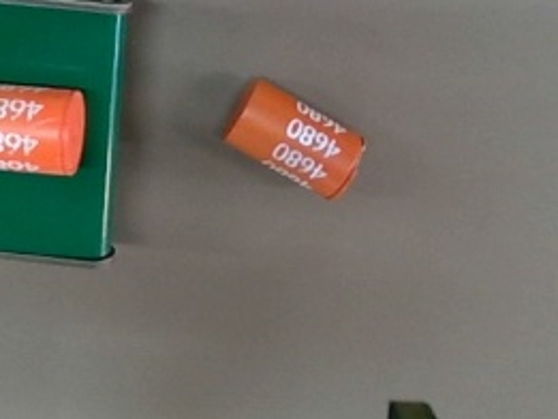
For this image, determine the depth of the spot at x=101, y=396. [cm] 62.2
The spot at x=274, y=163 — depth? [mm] 509
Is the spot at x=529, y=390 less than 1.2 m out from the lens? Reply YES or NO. YES
